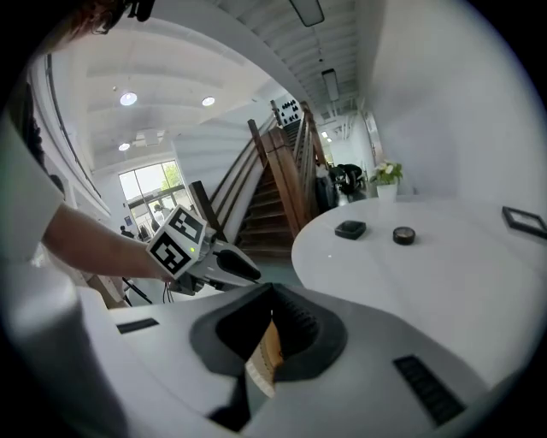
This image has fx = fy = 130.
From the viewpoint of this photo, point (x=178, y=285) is 17.1 cm away.
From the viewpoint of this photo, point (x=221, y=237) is 187.1 cm away.
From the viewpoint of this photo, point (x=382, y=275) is 16.9 cm away.
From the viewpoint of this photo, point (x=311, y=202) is 165.3 cm away.
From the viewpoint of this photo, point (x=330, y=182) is 221.5 cm away.
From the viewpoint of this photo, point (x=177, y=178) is 571.2 cm away.
